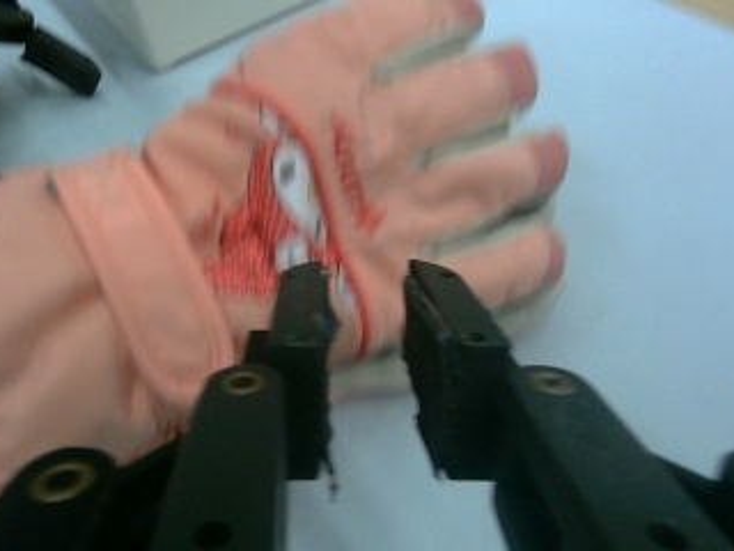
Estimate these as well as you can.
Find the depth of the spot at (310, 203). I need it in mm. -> It's roughly 149 mm from the lens.
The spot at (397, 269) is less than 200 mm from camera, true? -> Yes
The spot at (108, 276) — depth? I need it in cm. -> Depth: 12.1 cm.
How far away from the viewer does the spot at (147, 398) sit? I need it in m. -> Maybe 0.108 m.
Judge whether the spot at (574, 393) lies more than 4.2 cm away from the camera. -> Yes
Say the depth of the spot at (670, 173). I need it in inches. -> That's 9.9 in.
